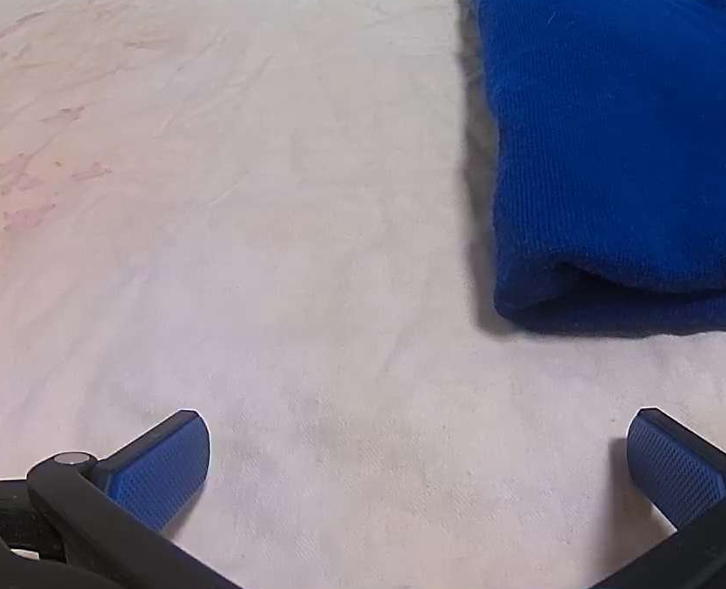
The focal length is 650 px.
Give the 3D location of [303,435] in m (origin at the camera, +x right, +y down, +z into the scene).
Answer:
(-0.016, 0.036, 0.164)

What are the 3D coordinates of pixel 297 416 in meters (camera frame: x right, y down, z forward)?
(-0.017, 0.032, 0.168)

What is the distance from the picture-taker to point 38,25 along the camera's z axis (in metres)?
0.409

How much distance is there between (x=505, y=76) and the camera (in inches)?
8.87

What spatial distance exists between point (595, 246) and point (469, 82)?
6.04 inches

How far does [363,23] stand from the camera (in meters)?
0.347

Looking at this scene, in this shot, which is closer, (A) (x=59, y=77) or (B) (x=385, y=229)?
(B) (x=385, y=229)

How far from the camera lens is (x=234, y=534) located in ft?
0.476

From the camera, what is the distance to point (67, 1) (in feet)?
1.449

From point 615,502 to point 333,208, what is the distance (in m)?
0.138

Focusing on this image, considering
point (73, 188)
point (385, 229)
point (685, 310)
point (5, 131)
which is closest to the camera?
point (685, 310)

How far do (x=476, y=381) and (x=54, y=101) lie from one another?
27.5cm

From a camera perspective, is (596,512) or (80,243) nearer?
(596,512)

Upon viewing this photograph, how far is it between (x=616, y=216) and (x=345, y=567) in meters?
0.114

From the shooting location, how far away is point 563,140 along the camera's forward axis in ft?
0.614

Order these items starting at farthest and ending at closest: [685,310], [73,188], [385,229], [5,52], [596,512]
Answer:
[5,52] > [73,188] > [385,229] > [685,310] > [596,512]

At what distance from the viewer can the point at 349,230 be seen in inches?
8.68

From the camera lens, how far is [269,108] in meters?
0.286

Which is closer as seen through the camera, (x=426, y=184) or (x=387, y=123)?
(x=426, y=184)

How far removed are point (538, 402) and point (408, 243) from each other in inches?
2.88

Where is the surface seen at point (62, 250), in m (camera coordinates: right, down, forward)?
(-0.112, -0.015, 0.225)

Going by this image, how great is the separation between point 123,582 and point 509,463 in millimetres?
105

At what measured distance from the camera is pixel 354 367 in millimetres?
178
